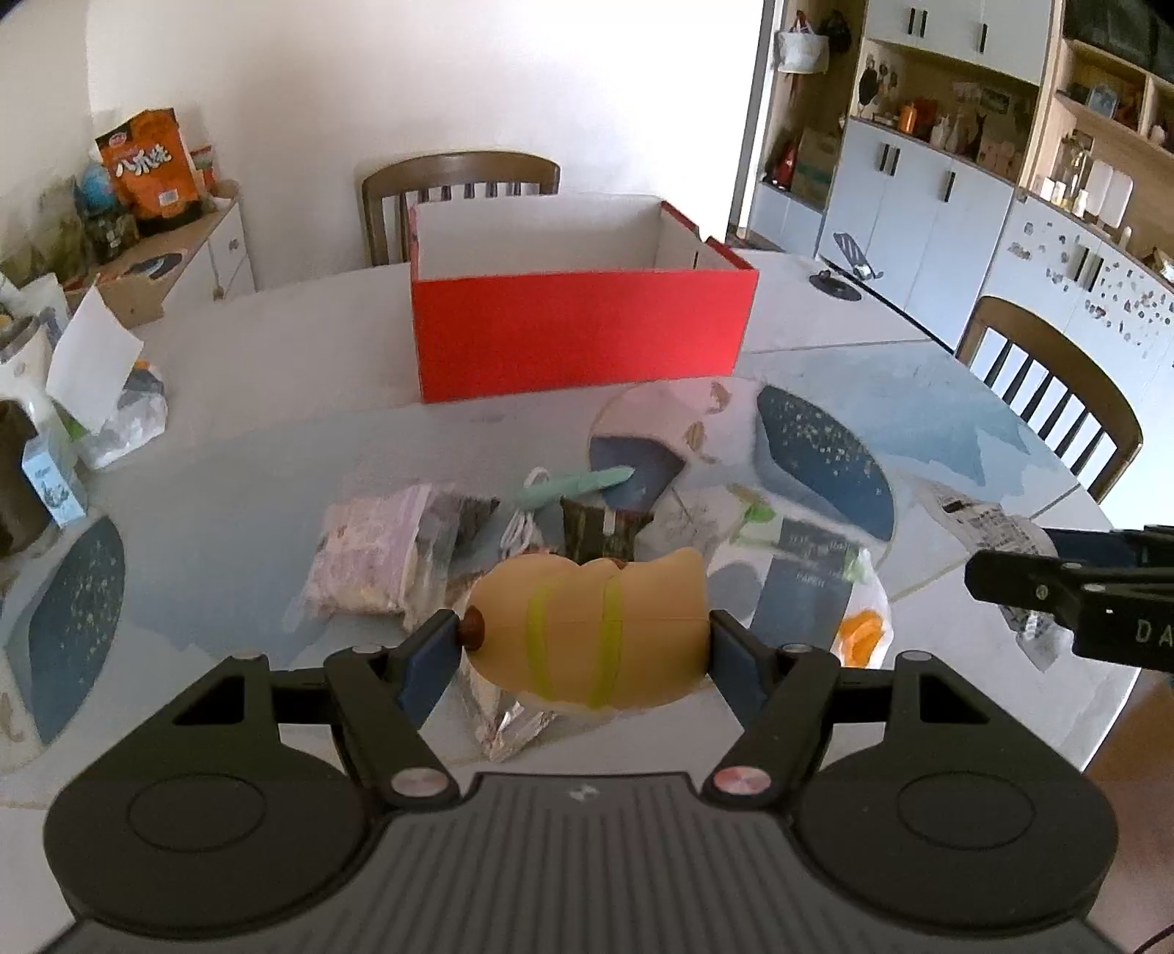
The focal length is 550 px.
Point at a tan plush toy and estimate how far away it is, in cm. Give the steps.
Pixel: (587, 624)
Endpoints: (583, 564), (588, 711)
Size in the image = √((588 − 583)² + (711 − 564)²) = 147 px
Actual size ≈ 3.9 cm
Distance = focal length × actual size / size in the image = 550 × 3.9 / 147 = 14.6 cm
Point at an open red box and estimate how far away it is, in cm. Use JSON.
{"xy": [580, 329], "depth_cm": 41.2}
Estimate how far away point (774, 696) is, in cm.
8.2
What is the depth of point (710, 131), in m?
1.22
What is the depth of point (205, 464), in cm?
36.1
